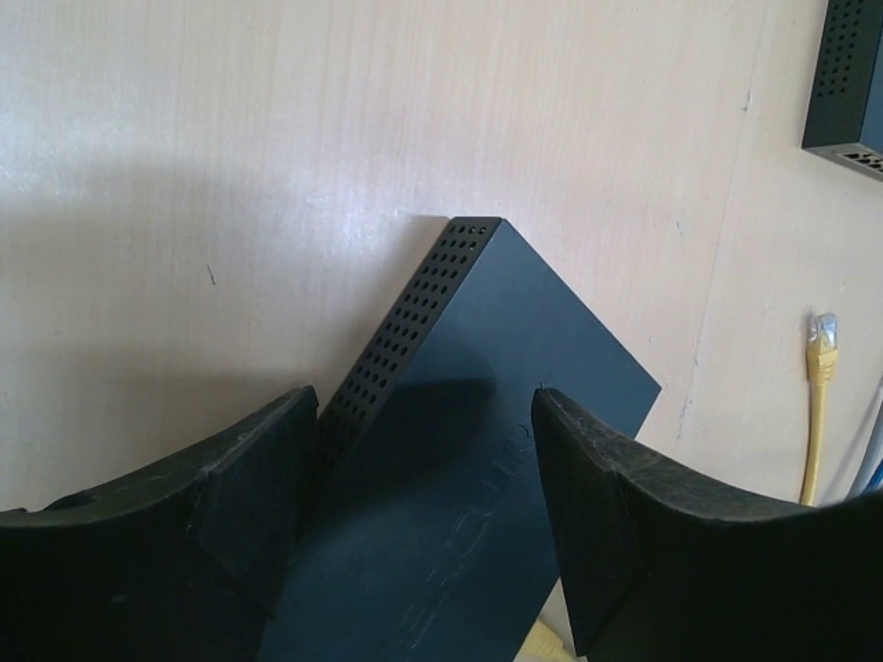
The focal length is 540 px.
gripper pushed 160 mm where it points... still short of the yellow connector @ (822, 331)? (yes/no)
no
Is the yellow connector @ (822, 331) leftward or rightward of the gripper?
Right, judging by the image.
